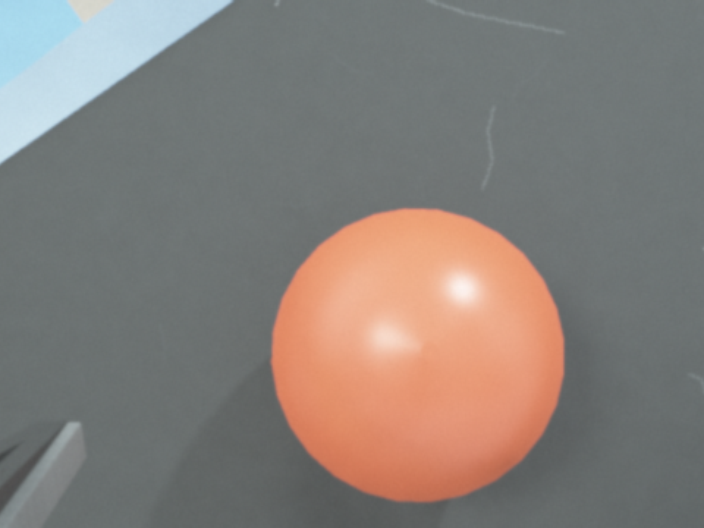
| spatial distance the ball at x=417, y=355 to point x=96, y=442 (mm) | 94 |
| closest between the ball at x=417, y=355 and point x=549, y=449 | ball at x=417, y=355 |
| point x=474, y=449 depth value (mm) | 112 |
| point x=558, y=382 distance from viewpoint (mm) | 122 |
